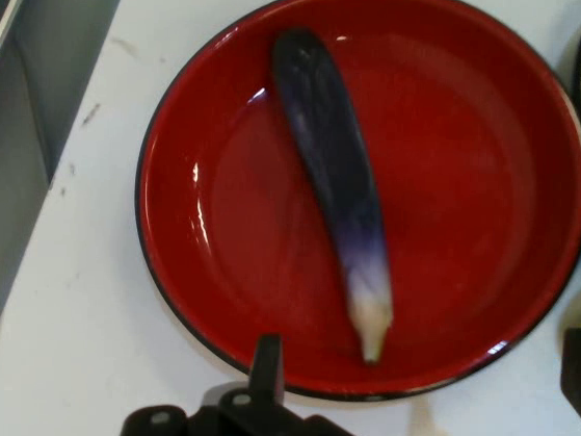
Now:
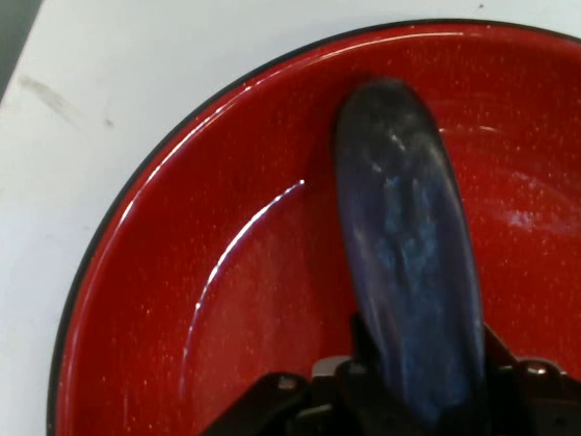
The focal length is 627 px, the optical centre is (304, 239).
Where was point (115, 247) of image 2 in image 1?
[167, 115]
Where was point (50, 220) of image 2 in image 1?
[130, 115]
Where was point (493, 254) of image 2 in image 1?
[384, 119]
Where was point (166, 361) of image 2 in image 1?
[197, 184]
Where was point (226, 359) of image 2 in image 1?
[230, 183]
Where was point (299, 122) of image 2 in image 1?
[269, 47]
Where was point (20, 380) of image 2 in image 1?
[117, 200]
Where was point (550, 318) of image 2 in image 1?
[414, 152]
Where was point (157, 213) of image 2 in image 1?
[189, 99]
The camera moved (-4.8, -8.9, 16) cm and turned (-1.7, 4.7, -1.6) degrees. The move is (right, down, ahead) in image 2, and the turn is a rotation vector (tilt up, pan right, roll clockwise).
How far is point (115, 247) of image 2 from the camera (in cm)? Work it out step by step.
Match in image 1: (167, 115)
Lens distortion: small
Without the rotation = (167, 115) rotated by (1.7, -4.7, 1.6) degrees = (115, 88)
Disparity in y = 88 − 247 = -159 px
Pixels from centre = 88 − 239 = -151 px
Depth = (focal length × move down − pixels from centre × move ahead) / disparity = (627 × (-8.9) − (-151) × 16) / (-159) = (-5580.3 − (-2416)) / (-159) = -3164.3 / (-159) = 19.9 cm
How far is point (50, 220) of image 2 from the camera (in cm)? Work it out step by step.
Match in image 1: (130, 115)
Lens distortion: small
Without the rotation = (130, 115) rotated by (1.7, -4.7, 1.6) degrees = (76, 86)
Disparity in y = 86 − 220 = -134 px
Pixels from centre = 86 − 239 = -153 px
Depth = (focal length × move down − pixels from centre × move ahead) / disparity = (627 × (-8.9) − (-153) × 16) / (-134) = (-5580.3 − (-2448)) / (-134) = -3132.3 / (-134) = 23.4 cm
